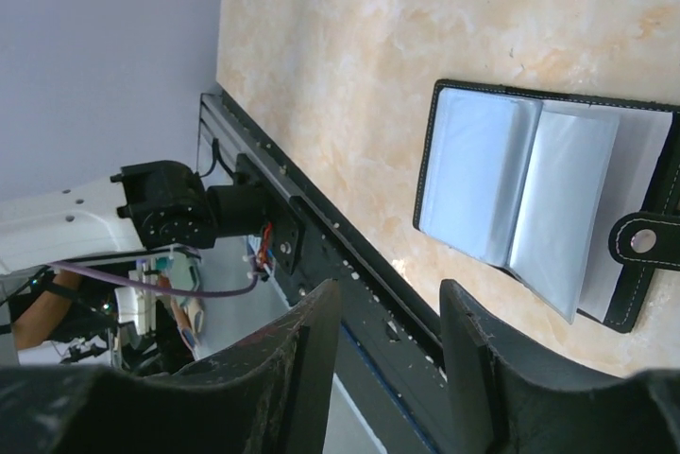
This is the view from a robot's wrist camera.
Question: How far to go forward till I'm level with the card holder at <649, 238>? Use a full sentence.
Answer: The axial distance from the jaws to the card holder at <649, 238> is 0.6 inches.

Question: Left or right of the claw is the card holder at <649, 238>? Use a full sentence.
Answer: To reach the card holder at <649, 238>, the hand has to go right.

